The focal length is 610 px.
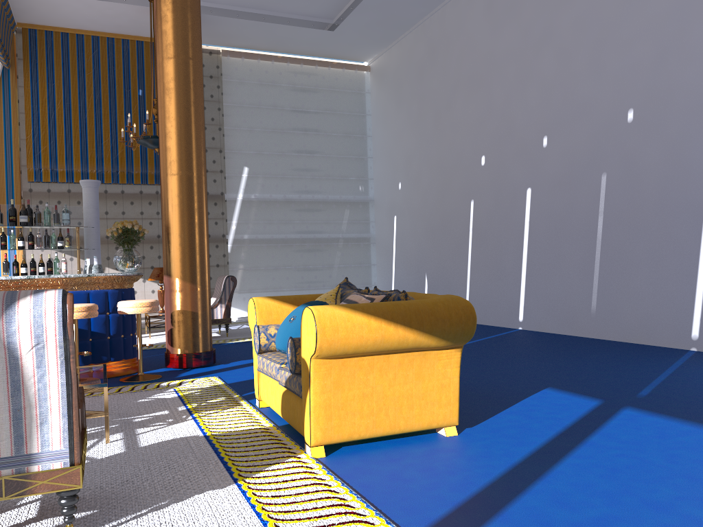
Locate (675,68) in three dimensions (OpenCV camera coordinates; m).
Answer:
(3.46, -2.24, 6.78)

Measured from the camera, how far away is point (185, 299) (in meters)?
6.58

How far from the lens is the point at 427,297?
3806mm

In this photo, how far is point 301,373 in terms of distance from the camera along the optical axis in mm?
3392

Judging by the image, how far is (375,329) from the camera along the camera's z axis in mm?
3273

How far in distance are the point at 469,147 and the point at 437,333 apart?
25.2 feet

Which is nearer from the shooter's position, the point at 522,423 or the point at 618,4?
the point at 522,423

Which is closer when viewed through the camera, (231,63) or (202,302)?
(202,302)

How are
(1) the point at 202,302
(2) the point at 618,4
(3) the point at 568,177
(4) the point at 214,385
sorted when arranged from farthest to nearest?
(3) the point at 568,177 → (2) the point at 618,4 → (1) the point at 202,302 → (4) the point at 214,385

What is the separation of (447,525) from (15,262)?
615cm

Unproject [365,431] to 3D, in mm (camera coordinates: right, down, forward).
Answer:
(6, 910, 3433)

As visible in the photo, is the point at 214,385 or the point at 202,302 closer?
the point at 214,385

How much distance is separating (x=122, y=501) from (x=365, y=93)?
1262 centimetres

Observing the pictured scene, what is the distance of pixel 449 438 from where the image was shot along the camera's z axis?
3607 mm

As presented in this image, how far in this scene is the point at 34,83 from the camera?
1150cm

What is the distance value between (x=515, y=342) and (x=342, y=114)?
7.94m

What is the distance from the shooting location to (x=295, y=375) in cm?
355

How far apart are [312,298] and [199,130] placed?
2.96 m

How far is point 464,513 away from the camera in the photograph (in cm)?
251

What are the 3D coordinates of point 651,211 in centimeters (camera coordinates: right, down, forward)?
(336, -69, 713)

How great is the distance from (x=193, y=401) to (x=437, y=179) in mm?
7772

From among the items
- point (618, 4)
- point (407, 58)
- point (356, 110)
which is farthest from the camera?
point (356, 110)

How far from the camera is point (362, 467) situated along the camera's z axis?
3140 millimetres
